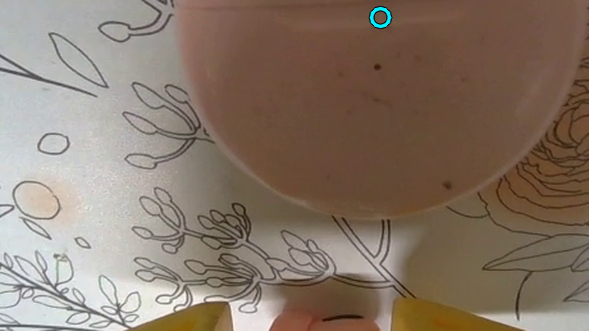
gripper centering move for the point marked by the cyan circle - 7 mm to the right, 60 mm up.
